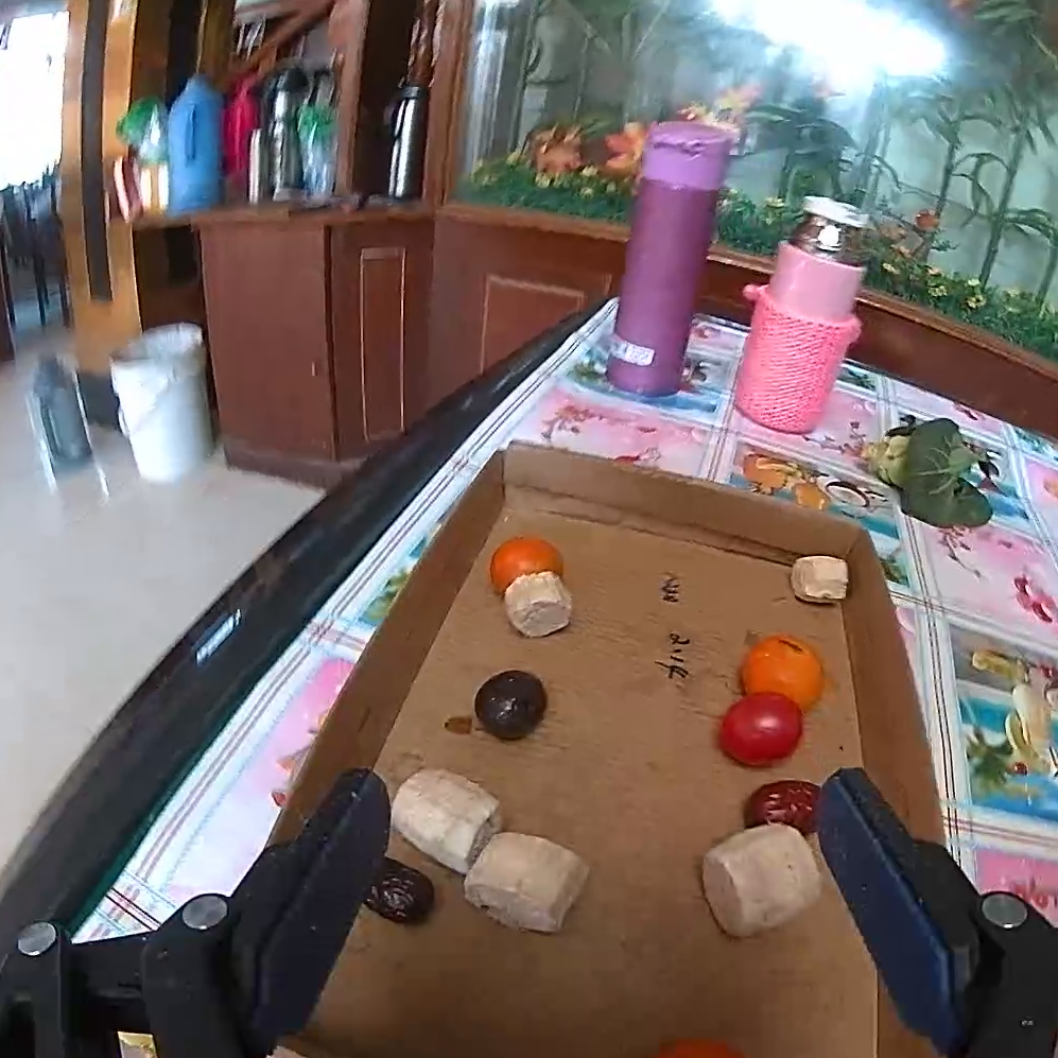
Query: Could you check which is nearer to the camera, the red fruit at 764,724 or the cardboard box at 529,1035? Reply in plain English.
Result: Comparing the red fruit at 764,724 and the cardboard box at 529,1035, the smaller distance from the camera belongs to the cardboard box.
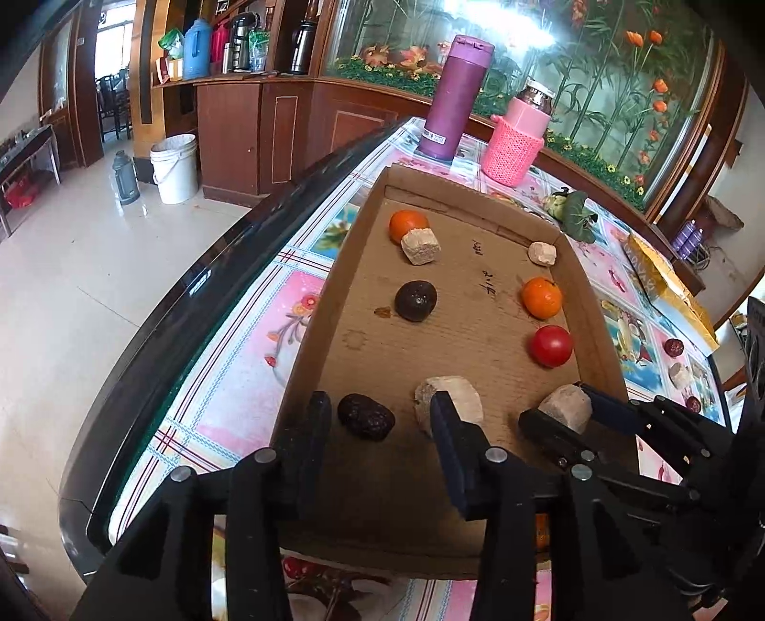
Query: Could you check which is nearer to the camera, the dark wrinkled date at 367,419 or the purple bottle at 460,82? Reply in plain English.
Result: Comparing the dark wrinkled date at 367,419 and the purple bottle at 460,82, the smaller distance from the camera belongs to the dark wrinkled date.
